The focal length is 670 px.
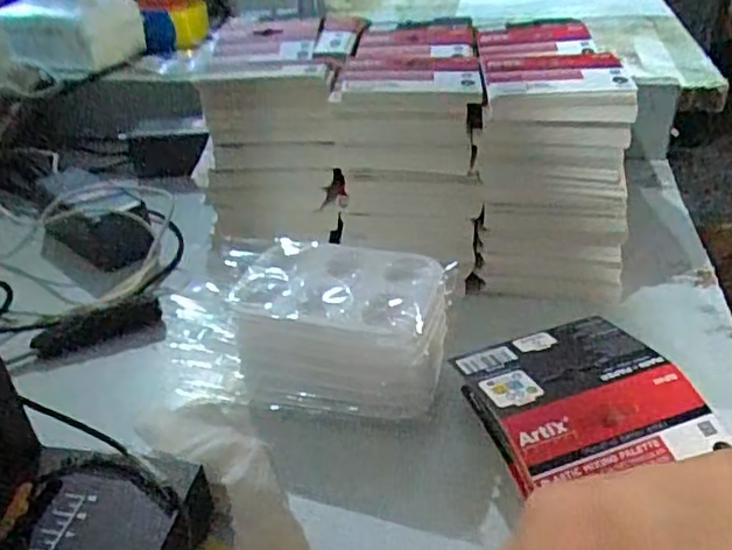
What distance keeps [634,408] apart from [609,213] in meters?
0.192

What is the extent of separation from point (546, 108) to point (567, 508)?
336mm

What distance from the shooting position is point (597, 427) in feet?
1.049

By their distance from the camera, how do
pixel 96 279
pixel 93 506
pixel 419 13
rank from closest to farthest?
pixel 93 506, pixel 96 279, pixel 419 13

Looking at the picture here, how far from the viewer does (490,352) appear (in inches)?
14.84

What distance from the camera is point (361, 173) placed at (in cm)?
49.7

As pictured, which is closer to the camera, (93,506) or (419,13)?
(93,506)

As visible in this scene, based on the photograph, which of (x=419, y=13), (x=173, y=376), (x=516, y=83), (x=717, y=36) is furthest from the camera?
(x=717, y=36)

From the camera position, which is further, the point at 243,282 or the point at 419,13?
the point at 419,13

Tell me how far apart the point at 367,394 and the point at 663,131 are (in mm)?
481

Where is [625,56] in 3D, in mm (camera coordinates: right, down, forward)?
(301, -254, 777)

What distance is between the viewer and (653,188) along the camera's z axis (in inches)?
25.50

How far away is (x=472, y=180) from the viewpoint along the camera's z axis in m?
0.482

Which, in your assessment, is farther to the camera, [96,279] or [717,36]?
[717,36]

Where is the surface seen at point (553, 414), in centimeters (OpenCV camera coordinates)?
(9.1, 6.8, 32.7)

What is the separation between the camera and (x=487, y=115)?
1.521 feet

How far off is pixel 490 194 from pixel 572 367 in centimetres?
17.1

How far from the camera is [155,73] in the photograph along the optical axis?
791 mm

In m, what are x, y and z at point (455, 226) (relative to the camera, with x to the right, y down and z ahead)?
(0.067, -0.036, 0.504)

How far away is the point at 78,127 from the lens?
0.754m

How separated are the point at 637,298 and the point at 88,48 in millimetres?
707

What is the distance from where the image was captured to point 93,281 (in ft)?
1.873

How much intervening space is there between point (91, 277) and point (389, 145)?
289 millimetres
